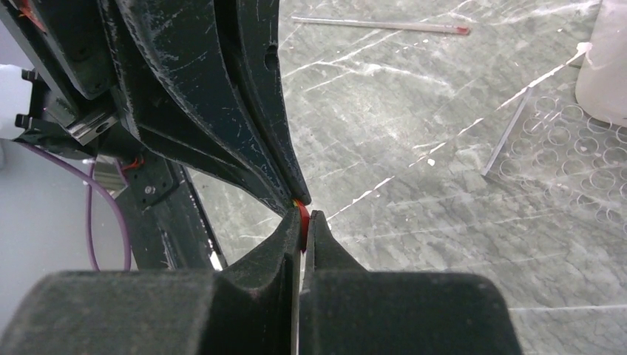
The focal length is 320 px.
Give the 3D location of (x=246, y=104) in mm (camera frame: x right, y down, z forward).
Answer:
(-26, -25, 115)

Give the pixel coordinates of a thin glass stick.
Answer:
(384, 26)

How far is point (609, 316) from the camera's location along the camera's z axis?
0.805ft

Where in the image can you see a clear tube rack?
(569, 148)

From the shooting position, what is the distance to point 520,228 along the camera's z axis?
27.5 cm

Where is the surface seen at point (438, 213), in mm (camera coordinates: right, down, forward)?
(113, 35, 301)

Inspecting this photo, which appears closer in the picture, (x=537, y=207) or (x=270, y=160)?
(x=270, y=160)

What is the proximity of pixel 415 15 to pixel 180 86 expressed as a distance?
32.4 centimetres

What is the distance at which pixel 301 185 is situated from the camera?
0.15m

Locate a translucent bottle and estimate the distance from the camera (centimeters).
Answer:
(606, 66), 25.9 centimeters

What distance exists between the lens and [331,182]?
0.35 meters

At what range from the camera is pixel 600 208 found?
10.09 inches

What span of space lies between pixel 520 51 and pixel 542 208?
0.477ft

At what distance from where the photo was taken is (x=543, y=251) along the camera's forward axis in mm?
267

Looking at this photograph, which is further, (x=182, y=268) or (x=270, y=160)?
(x=182, y=268)

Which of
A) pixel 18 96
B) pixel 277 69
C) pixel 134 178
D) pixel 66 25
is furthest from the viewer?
pixel 134 178

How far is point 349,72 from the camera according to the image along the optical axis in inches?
14.07

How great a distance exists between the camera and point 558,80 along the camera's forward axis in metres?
0.28

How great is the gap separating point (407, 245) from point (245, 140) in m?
0.23

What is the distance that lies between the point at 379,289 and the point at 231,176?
13.4 cm
